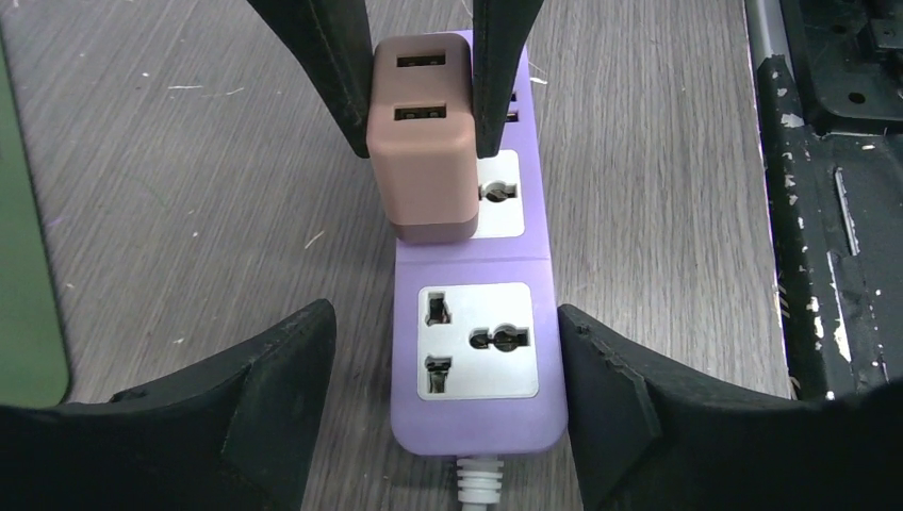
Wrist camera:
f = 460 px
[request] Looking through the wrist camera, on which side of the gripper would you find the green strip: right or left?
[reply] left
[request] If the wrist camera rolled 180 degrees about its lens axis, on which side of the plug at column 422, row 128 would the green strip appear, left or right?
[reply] right
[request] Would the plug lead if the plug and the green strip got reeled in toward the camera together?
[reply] yes
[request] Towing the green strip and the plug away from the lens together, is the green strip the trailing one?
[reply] no
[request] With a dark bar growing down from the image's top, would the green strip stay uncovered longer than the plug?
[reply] yes
